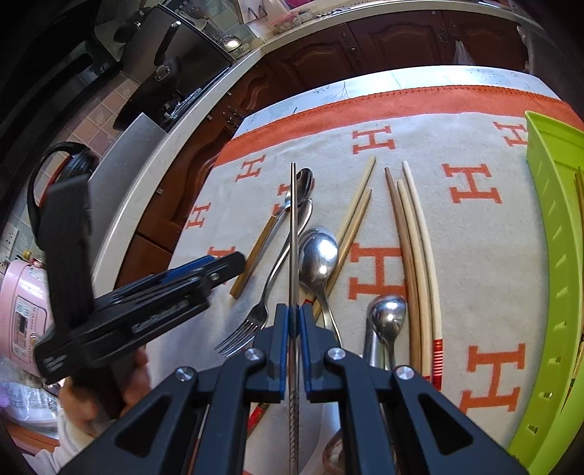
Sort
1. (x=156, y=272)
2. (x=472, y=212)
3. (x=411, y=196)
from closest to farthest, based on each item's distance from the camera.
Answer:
1. (x=472, y=212)
2. (x=411, y=196)
3. (x=156, y=272)

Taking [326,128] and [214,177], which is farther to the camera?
[214,177]

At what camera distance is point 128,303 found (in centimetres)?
9.3

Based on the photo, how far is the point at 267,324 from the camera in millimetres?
179

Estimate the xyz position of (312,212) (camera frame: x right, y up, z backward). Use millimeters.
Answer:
(18, 37, -207)

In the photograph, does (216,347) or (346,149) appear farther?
(346,149)

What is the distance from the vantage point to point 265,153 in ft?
0.990

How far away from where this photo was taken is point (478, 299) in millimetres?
104

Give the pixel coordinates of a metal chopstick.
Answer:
[293,234]

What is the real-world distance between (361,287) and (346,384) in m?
0.095

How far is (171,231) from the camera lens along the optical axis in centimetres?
40.0

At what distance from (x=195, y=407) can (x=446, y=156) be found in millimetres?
246

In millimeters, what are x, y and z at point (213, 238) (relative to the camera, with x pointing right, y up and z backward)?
(-100, 17, -271)

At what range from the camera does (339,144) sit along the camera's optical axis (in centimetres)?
23.1

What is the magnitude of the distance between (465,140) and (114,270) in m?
0.502

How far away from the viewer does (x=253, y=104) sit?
1.980ft

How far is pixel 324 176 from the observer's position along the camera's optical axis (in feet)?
0.720

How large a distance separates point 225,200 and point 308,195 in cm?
13.7
